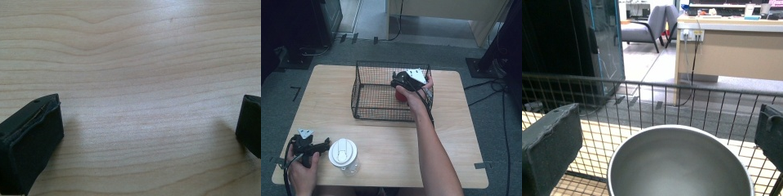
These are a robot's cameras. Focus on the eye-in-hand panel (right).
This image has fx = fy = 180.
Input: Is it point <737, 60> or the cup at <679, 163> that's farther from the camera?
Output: Point <737, 60>
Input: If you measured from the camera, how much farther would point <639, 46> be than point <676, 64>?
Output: 6.9 ft
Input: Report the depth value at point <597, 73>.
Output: 4.5 ft
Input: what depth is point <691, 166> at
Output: 0.5 ft
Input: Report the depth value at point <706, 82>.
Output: 6.4 ft
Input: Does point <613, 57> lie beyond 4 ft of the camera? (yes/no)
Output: Yes
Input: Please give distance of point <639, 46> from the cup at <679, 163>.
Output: 11.7 ft
